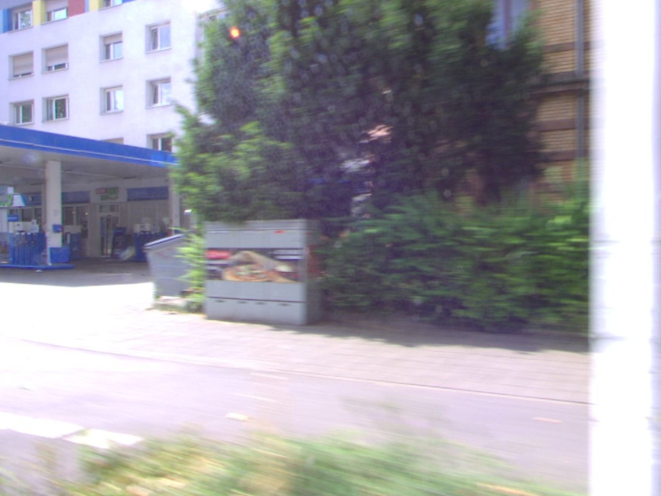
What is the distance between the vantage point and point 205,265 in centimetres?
1046

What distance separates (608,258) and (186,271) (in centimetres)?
873

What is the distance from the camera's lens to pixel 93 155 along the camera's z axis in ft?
78.9

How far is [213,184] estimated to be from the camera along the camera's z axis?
32.7 ft

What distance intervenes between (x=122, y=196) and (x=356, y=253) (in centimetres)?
2840

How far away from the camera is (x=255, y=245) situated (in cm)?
956

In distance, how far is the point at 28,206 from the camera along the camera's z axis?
39.1 meters

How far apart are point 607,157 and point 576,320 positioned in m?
6.45

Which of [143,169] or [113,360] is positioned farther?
[143,169]

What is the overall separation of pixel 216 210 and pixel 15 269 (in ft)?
61.1

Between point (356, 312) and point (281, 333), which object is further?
point (356, 312)

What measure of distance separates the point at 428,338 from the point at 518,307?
1.26m

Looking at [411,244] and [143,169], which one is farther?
[143,169]

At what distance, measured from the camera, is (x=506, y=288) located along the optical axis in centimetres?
771

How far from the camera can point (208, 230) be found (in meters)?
10.1

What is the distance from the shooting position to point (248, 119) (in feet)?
35.0

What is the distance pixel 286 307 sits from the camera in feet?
30.4

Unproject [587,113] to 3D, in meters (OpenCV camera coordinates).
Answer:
(5.72, -2.90, 12.63)

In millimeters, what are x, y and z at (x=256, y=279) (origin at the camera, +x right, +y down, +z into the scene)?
(-1156, 470, 9569)

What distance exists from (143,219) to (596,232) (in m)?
29.7

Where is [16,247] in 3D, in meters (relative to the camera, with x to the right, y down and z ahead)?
(-13.27, -0.02, 26.99)

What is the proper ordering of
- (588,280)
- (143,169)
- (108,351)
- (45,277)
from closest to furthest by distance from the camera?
(588,280) < (108,351) < (45,277) < (143,169)

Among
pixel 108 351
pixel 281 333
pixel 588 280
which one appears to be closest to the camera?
pixel 588 280
